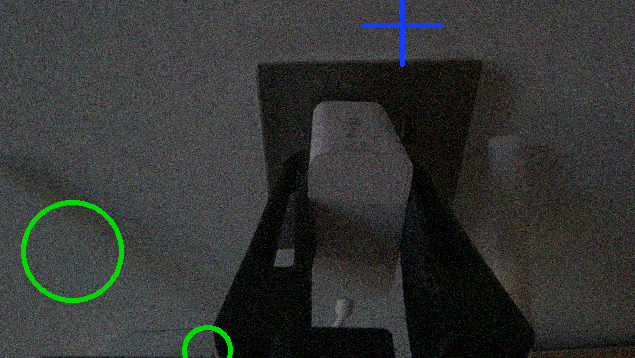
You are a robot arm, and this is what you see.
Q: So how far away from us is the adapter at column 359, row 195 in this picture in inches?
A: 4.1in.
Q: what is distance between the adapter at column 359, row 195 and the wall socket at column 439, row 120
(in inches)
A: 2.4in.
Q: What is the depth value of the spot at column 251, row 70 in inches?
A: 5.4in.
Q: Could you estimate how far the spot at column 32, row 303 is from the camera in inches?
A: 7.9in.
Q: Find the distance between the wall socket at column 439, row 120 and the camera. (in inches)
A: 5.6in.
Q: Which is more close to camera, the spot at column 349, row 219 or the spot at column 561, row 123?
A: The spot at column 349, row 219.
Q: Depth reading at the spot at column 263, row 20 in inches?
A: 5.1in.
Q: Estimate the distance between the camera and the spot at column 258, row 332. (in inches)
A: 2.6in.
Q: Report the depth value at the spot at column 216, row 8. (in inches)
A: 5.0in.
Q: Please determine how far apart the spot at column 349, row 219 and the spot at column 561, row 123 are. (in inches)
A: 4.4in.
